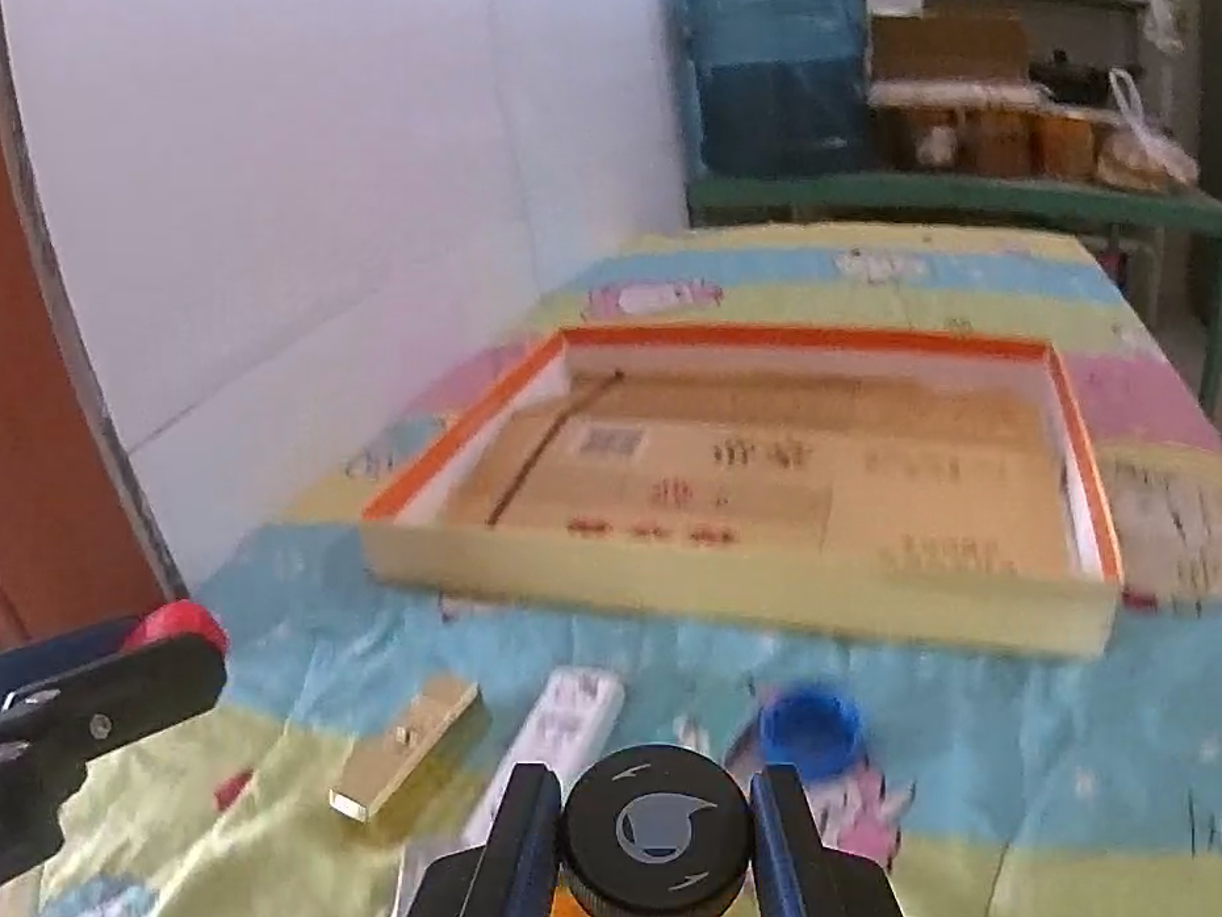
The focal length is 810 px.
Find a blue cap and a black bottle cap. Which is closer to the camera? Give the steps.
Blue cap: pixel (810, 731), depth ≈ 24.3 cm
Black bottle cap: pixel (657, 830), depth ≈ 11.5 cm
Depths: 11.5 < 24.3
Closer to the camera: black bottle cap
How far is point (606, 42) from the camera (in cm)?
76.9
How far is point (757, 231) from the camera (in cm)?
81.3
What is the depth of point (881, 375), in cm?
44.5
